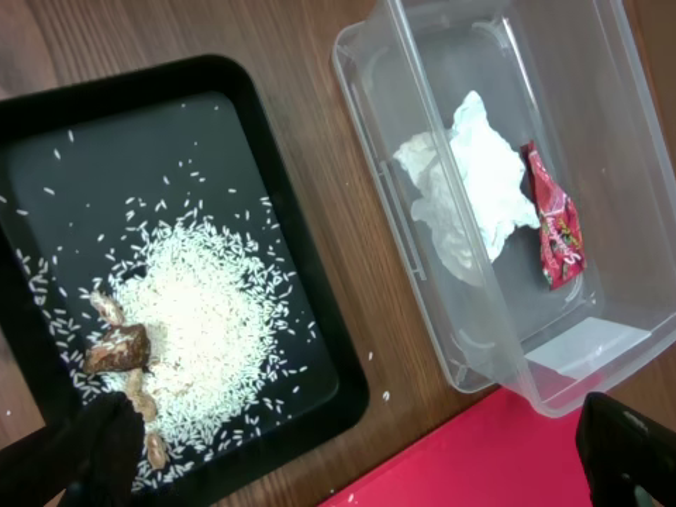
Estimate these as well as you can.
Next, the distance between the point at (510, 382) and the point at (162, 271). Report lengths in centimeters. Return JSON.
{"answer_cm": 25.7}
I'd like to know which is nearer the camera: the point at (387, 203) or the point at (510, 382). Return JSON.
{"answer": "point at (510, 382)"}
farther from camera: the point at (162, 271) or the point at (578, 103)? Return JSON.
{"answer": "point at (578, 103)"}
